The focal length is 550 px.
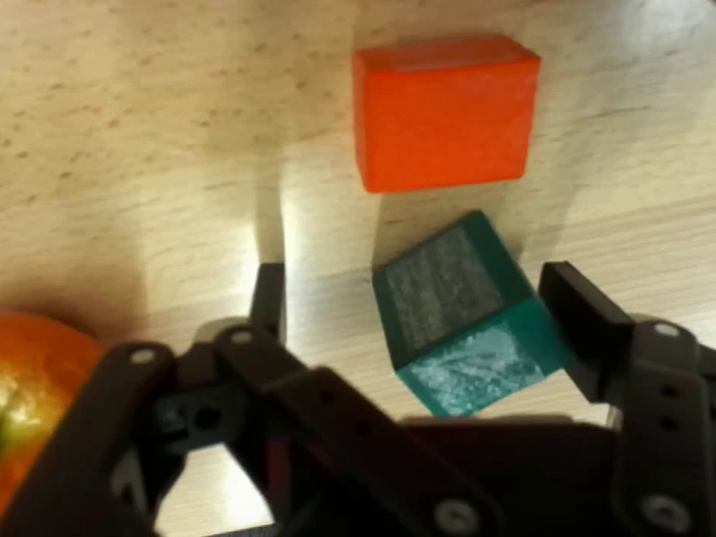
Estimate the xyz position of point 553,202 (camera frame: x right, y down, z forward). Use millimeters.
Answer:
(55, -19, 159)

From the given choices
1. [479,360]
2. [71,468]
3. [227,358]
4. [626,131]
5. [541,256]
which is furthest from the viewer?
[541,256]

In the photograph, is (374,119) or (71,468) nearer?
(71,468)

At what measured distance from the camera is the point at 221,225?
14.9 cm

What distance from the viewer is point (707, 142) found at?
0.507 feet

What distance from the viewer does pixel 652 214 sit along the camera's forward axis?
16.6cm

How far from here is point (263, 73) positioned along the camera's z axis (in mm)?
128

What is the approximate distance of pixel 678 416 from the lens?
0.090 m

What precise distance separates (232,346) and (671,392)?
0.262 feet

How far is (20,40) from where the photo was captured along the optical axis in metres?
0.116

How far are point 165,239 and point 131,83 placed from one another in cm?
4.2

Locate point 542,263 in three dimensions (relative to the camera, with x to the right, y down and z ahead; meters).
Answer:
(0.055, -0.001, 0.172)

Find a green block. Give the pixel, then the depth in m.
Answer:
(447,294), 0.138 m

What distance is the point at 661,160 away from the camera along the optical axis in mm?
156

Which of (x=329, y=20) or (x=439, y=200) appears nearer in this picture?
(x=329, y=20)

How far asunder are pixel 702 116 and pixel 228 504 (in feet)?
0.687

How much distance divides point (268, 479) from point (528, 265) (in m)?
0.105

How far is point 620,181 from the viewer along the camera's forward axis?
158mm
